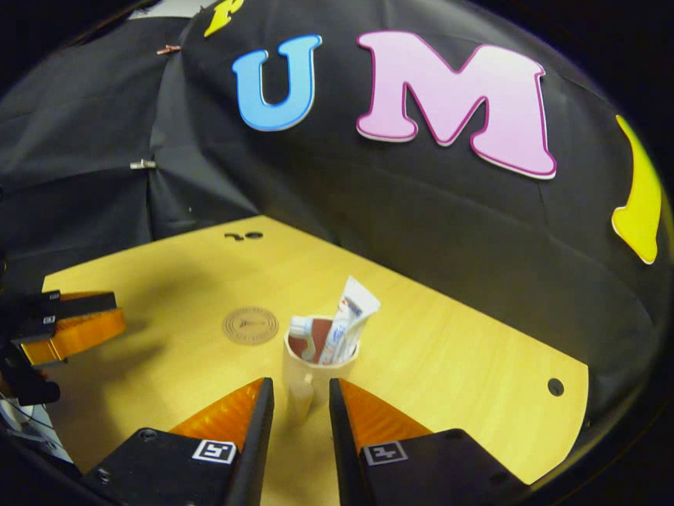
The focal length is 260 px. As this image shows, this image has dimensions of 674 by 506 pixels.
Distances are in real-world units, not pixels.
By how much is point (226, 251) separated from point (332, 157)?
0.367 meters

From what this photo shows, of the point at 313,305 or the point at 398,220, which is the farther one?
the point at 398,220

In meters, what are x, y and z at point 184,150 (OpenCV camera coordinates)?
(-0.563, -0.466, 0.753)

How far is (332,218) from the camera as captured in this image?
61.5 cm

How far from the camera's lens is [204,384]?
230 mm

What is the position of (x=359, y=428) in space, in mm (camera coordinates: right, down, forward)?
(13, 85, 83)

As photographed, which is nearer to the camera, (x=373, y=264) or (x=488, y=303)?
(x=488, y=303)

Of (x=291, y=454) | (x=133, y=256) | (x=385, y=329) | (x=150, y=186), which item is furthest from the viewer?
(x=150, y=186)

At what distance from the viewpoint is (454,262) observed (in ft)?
1.525

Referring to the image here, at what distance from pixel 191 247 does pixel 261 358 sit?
45.4cm

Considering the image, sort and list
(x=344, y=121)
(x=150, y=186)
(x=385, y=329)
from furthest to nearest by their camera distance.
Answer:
(x=150, y=186) > (x=344, y=121) > (x=385, y=329)

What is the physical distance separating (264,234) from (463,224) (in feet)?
1.786

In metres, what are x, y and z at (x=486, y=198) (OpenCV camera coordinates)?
(0.257, -0.108, 0.362)

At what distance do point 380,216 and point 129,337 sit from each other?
536 millimetres

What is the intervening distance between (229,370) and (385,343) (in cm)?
23.3

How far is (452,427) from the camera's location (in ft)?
0.685

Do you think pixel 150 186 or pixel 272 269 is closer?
pixel 272 269

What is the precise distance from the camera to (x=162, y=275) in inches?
17.60

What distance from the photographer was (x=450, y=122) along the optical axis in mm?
333

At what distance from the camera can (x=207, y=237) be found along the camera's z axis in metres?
0.666

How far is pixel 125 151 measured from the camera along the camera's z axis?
638 millimetres

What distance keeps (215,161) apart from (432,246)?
0.726 meters

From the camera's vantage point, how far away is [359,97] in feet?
1.297
